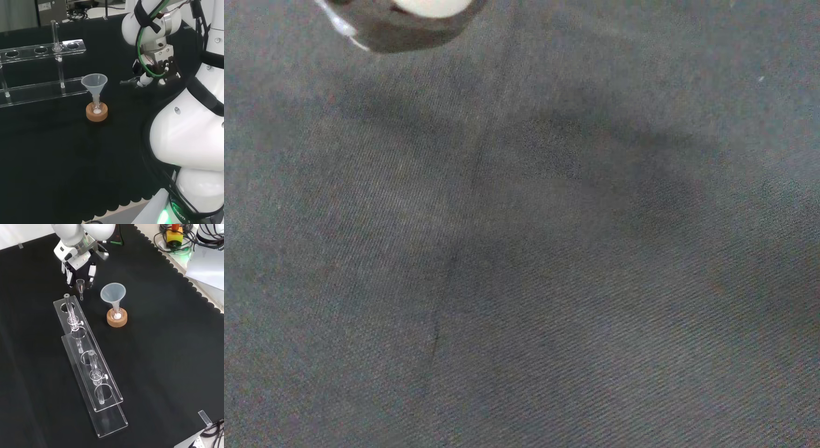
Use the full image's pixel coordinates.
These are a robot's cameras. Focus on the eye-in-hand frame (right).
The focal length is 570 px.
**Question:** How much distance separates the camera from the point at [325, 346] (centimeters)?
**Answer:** 12.8 centimeters

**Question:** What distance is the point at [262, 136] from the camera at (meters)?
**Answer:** 0.155 meters

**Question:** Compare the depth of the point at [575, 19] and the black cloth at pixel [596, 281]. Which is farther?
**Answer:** The point at [575, 19]

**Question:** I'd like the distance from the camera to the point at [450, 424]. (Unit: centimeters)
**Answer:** 12.2 centimeters

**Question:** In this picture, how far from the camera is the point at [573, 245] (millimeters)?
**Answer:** 147 millimeters

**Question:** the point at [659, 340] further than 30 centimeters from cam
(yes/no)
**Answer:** No

